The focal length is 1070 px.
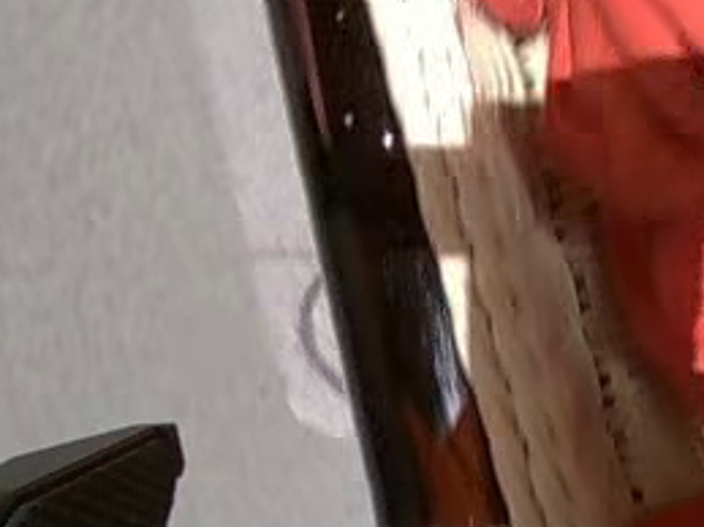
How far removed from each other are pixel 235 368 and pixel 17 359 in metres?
0.117

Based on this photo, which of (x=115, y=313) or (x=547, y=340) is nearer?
(x=547, y=340)

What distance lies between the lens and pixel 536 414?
0.710 ft

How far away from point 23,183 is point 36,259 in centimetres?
4.2

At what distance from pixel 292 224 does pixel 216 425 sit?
12.1cm

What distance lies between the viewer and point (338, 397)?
2.001ft

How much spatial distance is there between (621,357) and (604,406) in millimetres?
13

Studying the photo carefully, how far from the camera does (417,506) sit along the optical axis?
26.6 centimetres

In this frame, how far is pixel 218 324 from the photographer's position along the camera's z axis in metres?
0.613

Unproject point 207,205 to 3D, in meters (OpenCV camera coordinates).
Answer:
(-0.077, -0.031, 0.612)

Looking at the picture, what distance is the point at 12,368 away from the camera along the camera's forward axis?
61.4cm

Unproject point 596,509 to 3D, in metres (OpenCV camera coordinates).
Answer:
(0.053, 0.054, 0.226)

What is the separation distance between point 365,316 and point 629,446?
7.4 centimetres

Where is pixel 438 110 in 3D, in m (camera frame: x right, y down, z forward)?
(0.017, -0.030, 0.213)

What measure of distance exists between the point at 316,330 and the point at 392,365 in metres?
0.343

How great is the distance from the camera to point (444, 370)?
0.257 metres

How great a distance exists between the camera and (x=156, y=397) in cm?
61.0

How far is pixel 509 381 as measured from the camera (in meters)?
0.214

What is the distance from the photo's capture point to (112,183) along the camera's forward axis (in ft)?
1.993
